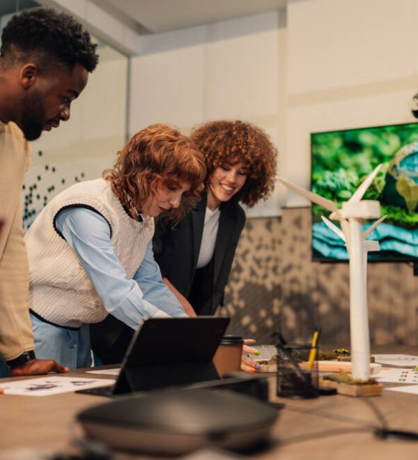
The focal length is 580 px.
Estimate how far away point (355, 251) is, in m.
1.03
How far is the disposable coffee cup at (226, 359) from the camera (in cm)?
113.1
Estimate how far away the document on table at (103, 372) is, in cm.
132.0
